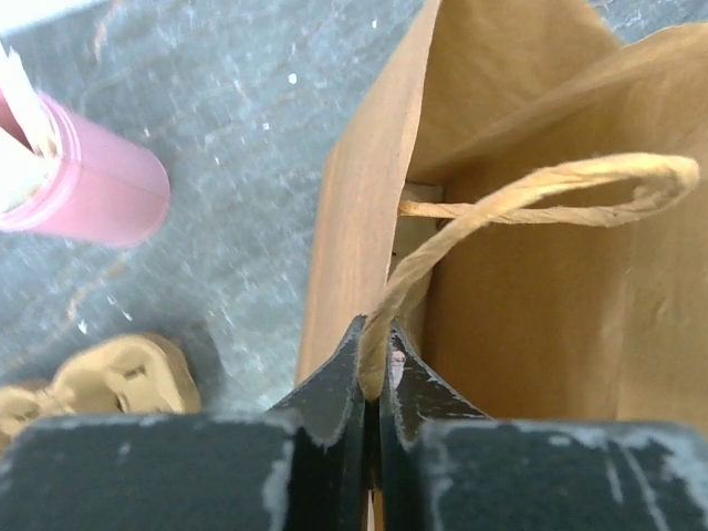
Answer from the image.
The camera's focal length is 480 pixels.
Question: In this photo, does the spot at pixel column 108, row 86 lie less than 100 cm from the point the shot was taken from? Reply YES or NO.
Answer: YES.

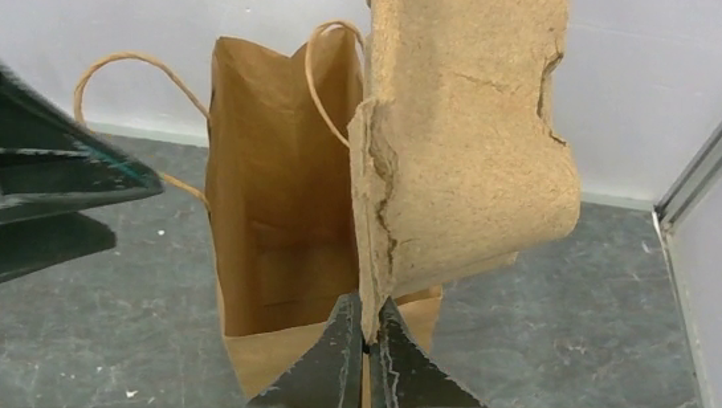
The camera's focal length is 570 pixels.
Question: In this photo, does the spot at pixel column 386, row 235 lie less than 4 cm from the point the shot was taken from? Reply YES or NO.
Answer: NO.

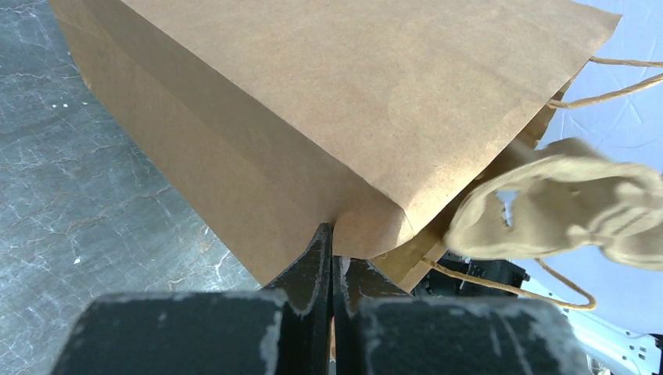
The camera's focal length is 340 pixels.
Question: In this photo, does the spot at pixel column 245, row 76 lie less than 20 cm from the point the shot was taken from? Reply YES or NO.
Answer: YES.

